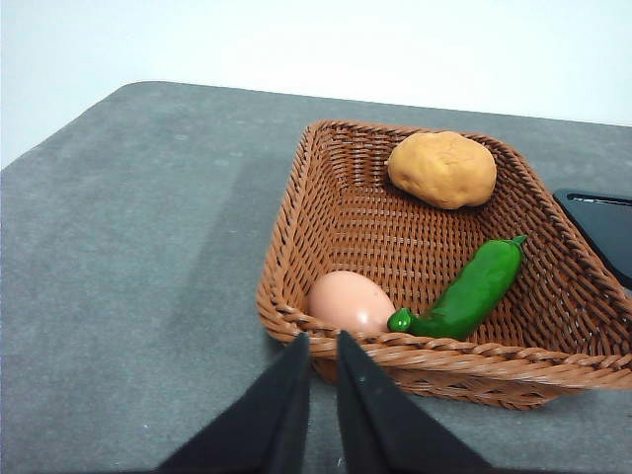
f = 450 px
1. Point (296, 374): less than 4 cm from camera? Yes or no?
No
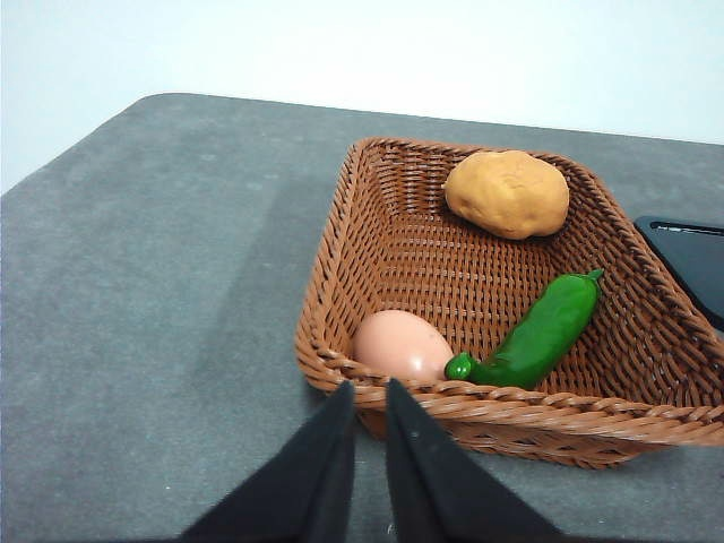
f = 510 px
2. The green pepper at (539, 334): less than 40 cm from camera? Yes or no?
Yes
